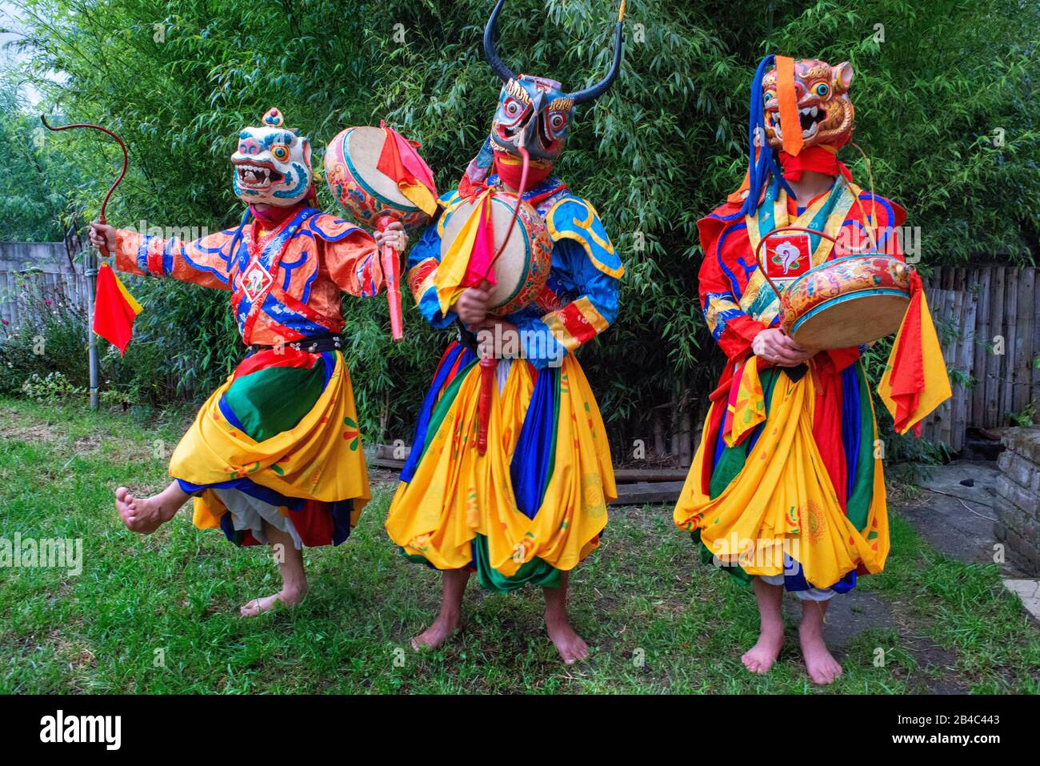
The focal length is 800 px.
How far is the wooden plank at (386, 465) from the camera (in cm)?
489.1
